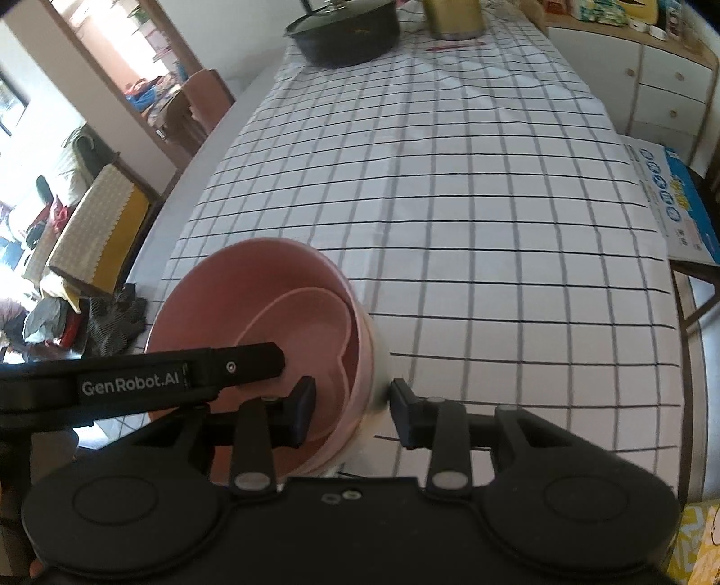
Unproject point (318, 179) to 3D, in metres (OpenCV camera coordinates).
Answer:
(-0.049, -0.179, 0.451)

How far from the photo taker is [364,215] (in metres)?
0.39

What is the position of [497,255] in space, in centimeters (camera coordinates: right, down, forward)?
(14.5, -5.0, 31.2)

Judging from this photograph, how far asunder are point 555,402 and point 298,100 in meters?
0.69

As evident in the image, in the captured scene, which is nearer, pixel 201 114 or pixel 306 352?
pixel 306 352

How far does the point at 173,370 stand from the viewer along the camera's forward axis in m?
0.09

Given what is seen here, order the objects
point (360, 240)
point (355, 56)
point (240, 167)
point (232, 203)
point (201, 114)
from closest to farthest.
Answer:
1. point (360, 240)
2. point (232, 203)
3. point (240, 167)
4. point (355, 56)
5. point (201, 114)

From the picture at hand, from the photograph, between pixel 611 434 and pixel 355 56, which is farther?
pixel 355 56

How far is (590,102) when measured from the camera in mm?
355

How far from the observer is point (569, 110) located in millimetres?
369

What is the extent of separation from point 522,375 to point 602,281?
0.426 ft

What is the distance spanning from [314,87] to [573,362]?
0.69 metres

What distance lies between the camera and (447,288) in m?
0.32

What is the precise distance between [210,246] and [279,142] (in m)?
0.23

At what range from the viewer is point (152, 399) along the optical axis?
8.1 cm

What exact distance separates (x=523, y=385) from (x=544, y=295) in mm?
89

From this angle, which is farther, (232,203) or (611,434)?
(232,203)

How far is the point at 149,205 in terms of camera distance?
72.00 inches

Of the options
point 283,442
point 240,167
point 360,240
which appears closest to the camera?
point 283,442

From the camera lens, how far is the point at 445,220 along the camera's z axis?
35.2 centimetres

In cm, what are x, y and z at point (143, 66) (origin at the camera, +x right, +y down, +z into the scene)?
(-232.8, -265.8, 243.3)

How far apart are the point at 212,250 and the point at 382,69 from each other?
50.1 centimetres

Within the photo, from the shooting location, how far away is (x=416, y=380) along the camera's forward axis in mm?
287
